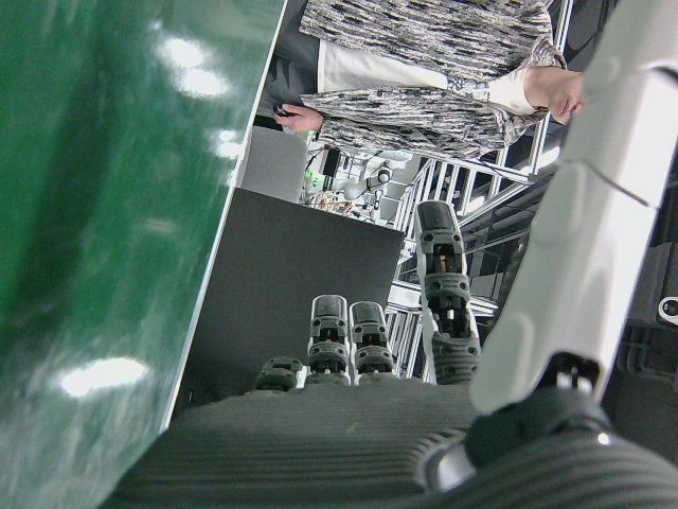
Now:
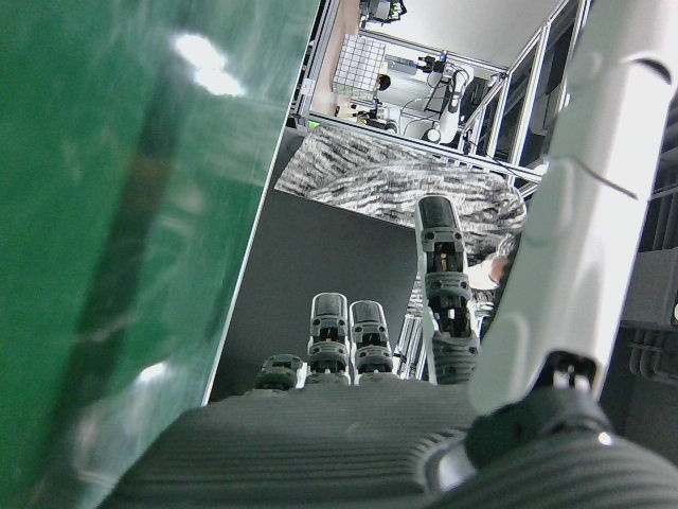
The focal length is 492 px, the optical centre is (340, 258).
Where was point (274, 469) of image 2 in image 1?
on the gripper
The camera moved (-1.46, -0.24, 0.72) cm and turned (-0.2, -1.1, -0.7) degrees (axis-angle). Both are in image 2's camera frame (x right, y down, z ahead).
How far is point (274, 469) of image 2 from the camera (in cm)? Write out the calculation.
Match in image 1: it moves with the camera, so can't triangulate
Estimated depth: about 7.2 cm
